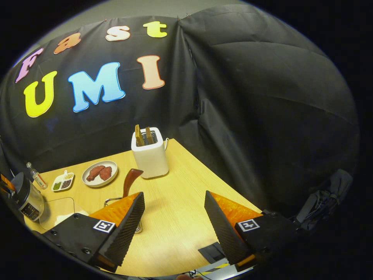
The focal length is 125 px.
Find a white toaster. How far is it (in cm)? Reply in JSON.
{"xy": [149, 153], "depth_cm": 42.8}
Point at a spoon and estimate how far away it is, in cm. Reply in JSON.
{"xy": [129, 180], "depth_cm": 27.6}
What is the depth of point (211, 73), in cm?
72.8
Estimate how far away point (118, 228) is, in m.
0.064
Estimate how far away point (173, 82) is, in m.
0.838
